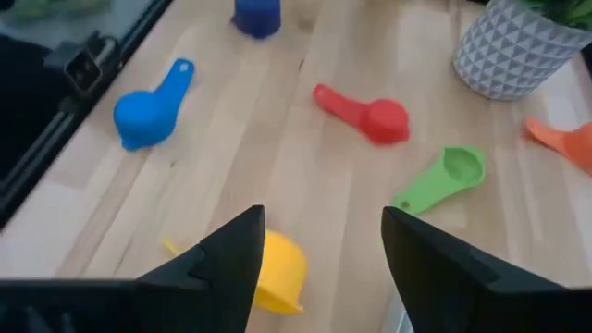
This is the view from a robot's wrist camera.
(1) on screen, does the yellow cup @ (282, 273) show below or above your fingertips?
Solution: below
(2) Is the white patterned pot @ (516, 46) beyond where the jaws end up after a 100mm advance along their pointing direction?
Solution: yes
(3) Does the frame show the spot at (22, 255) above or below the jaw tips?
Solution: below
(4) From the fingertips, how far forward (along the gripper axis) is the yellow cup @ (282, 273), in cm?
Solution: 9.0
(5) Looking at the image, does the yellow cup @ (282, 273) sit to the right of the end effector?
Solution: no
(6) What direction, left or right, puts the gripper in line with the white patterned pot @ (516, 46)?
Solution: right
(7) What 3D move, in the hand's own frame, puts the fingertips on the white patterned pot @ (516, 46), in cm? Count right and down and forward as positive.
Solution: 27.2, -6.6, 31.8
